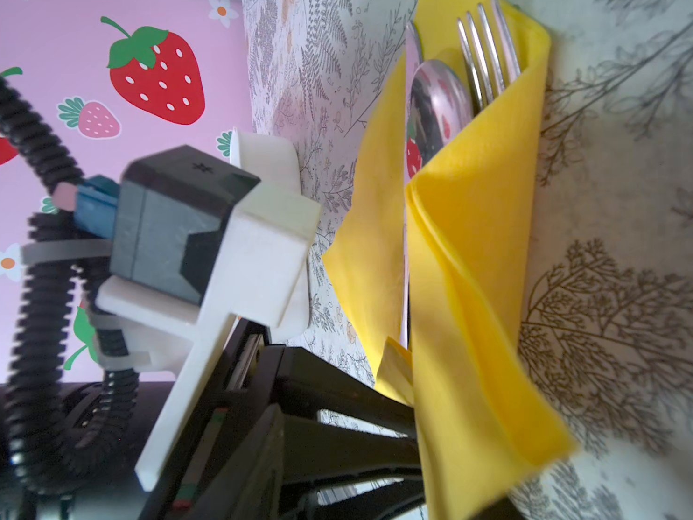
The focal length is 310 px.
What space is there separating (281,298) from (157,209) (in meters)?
0.034

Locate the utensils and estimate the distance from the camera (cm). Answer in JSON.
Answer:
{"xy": [484, 69], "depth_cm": 10.3}

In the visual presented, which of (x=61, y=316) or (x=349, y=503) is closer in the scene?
(x=61, y=316)

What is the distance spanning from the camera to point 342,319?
281 millimetres

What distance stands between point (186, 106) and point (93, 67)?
0.542 feet

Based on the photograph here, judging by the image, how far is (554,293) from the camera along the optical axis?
9.8 centimetres

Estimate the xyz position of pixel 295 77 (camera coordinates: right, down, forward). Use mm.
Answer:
(-56, -189, 339)

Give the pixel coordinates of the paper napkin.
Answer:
[470, 263]

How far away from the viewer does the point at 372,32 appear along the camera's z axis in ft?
0.596

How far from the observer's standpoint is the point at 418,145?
13.4 cm

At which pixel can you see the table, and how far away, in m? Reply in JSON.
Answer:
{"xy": [639, 215], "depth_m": 0.076}

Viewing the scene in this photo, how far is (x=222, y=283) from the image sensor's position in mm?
79

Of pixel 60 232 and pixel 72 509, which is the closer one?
pixel 60 232

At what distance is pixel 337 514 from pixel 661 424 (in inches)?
4.41

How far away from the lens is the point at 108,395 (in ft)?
0.353

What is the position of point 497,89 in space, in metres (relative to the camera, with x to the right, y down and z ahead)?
(0.050, -0.053, 0.101)

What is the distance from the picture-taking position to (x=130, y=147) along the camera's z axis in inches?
25.01

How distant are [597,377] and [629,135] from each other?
0.062m

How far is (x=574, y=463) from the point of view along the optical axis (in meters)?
0.099

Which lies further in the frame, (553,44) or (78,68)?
(78,68)
